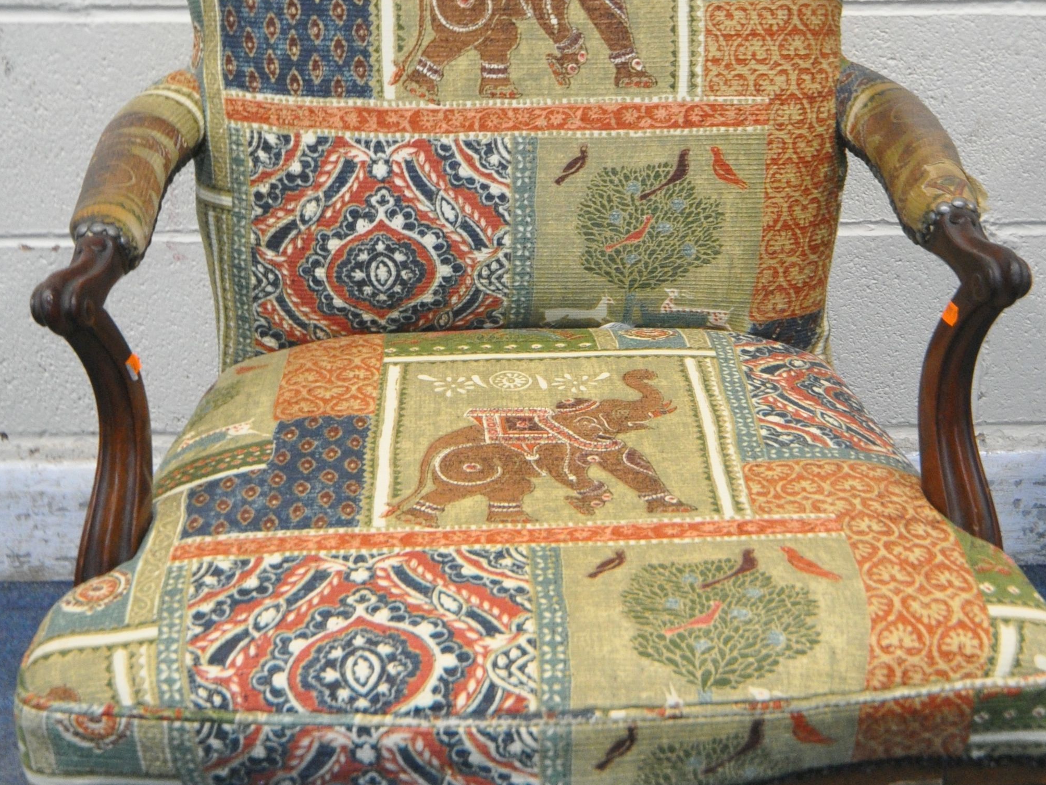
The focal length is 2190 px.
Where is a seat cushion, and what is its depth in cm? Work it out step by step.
Position in the image: (536, 587)
Endpoints: (44, 623), (1018, 569)
Apparent span = √((1018 - 44)² + (623 - 569)²) = 975 px
Actual span ≈ 58.9 cm
Depth = focal length × actual span / apparent span = 2190 × 58.9 / 975 = 132.3 cm
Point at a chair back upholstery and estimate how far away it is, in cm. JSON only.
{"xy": [513, 4], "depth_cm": 157.6}
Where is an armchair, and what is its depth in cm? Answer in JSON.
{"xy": [553, 346], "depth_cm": 158.6}
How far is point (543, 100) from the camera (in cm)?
158.9
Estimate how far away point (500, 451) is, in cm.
144.7
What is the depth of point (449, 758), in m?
1.279
